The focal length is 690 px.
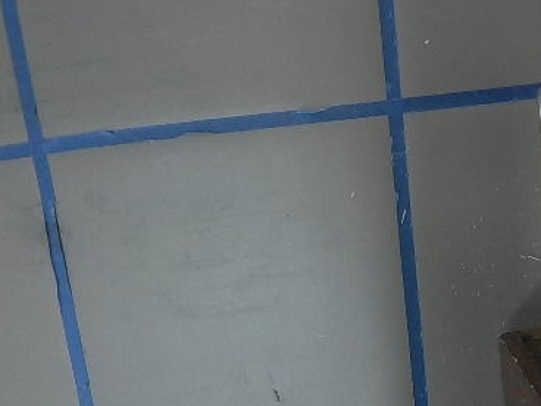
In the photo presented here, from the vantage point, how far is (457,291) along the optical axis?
18.00 inches

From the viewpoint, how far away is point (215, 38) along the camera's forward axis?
1.496 feet

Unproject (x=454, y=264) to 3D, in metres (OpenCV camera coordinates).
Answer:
(0.125, 0.041, 0.455)

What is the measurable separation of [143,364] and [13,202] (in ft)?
0.458

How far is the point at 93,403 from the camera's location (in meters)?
0.499

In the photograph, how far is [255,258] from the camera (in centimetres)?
47.1

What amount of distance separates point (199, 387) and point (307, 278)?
0.111 m

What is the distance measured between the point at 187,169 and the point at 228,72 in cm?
6.9

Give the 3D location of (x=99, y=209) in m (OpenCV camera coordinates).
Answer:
(-0.114, 0.005, 0.479)

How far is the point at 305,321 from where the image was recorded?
0.473 m

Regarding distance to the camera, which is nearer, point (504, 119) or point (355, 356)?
point (504, 119)

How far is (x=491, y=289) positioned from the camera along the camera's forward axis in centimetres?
45.4

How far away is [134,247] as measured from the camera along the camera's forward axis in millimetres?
480

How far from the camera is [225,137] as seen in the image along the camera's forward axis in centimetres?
46.3

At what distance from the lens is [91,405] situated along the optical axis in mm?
499

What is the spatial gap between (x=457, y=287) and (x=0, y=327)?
31.8cm

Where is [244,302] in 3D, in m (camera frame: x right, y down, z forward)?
(-0.018, 0.069, 0.476)

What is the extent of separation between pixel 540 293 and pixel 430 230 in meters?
0.088

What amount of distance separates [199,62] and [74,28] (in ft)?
0.268
